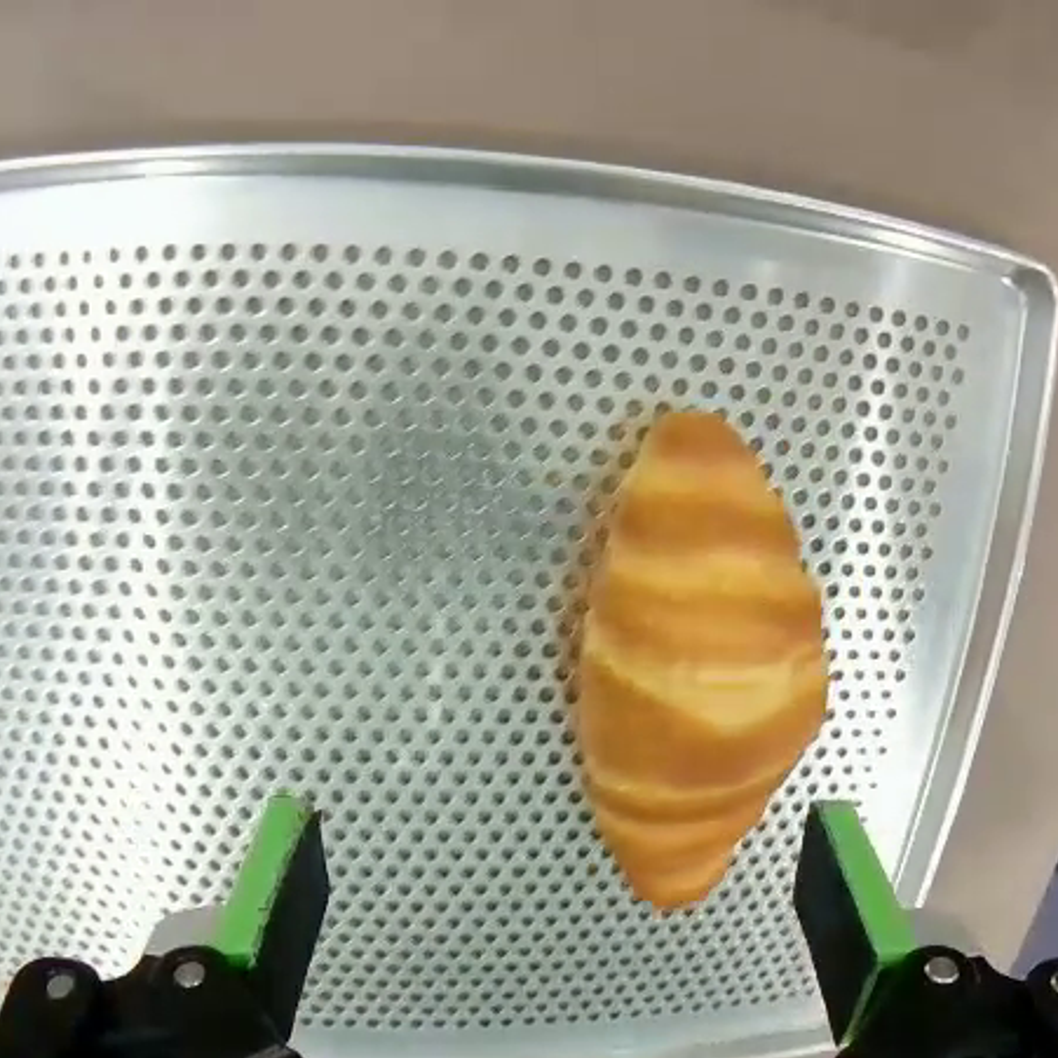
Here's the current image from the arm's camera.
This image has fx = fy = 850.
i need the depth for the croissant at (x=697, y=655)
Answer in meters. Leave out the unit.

0.200

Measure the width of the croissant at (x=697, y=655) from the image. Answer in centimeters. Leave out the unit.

6.6

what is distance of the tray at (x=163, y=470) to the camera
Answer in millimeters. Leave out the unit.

212

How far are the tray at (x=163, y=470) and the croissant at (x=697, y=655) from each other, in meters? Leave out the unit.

0.149

